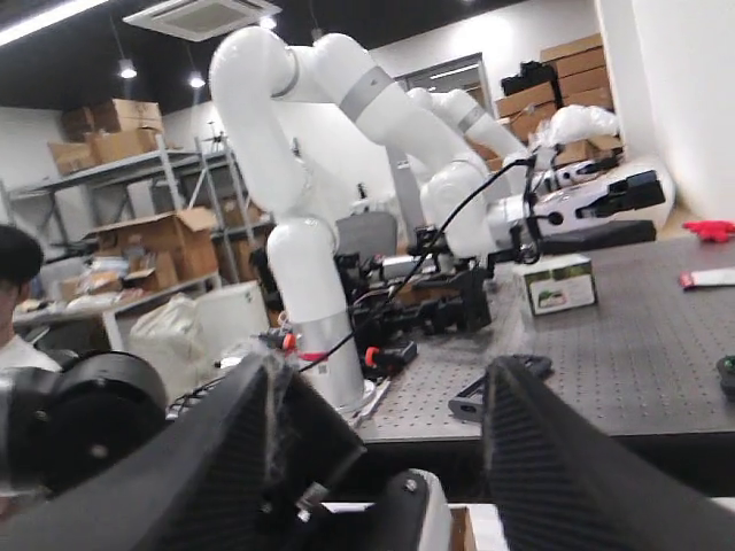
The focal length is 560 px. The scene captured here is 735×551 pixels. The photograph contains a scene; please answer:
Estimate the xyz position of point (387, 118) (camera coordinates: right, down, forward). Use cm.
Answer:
(2.1, -19.2, 82.2)

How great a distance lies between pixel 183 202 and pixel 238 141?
4.253 metres

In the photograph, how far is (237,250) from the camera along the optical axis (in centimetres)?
466.1

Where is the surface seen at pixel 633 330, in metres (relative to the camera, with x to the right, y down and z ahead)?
(0.452, 0.141, 0.973)

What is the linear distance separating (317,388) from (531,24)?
5.344 metres

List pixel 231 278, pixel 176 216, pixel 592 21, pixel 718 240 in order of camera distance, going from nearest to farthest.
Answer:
pixel 718 240, pixel 176 216, pixel 231 278, pixel 592 21

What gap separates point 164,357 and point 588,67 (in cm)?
316.2

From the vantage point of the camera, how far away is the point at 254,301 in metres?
3.827

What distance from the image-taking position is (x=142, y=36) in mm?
5165

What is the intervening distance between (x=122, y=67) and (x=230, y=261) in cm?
214.6

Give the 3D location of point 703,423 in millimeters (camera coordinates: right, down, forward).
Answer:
(377, 199, 639)

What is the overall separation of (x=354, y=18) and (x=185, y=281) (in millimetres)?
3491

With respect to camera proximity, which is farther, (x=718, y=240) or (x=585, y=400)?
(x=718, y=240)

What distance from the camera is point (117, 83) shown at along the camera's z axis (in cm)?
538.9

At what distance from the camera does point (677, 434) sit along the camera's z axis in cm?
62.9

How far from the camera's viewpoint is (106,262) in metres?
3.511

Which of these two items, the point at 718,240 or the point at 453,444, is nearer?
the point at 453,444

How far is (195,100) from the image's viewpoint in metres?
5.629

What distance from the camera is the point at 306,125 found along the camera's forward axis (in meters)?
6.223

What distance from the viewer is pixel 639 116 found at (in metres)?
3.003

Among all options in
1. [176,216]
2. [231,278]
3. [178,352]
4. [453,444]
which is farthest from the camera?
[231,278]

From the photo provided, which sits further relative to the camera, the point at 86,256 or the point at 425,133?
the point at 86,256

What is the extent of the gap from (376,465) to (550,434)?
0.729m
